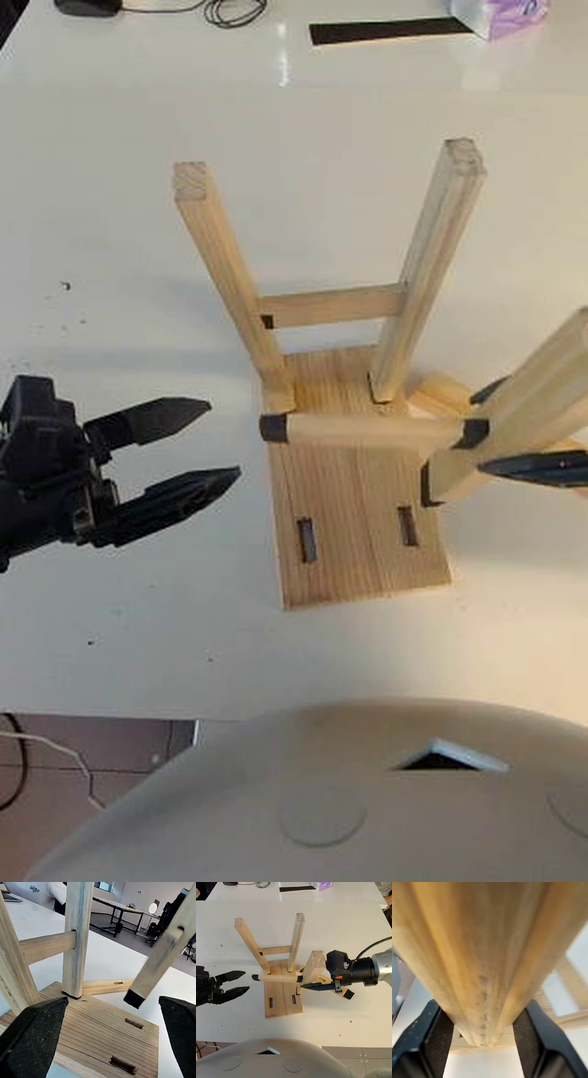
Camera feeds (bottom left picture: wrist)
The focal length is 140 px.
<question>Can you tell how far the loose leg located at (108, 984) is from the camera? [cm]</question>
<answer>35.6</answer>
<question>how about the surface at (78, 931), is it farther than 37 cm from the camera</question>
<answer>No</answer>
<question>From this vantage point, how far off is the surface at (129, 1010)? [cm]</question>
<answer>31.6</answer>
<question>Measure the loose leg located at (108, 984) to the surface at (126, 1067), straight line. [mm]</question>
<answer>207</answer>
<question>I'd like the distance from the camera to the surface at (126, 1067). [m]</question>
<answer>0.181</answer>
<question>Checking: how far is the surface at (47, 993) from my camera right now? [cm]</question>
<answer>26.9</answer>
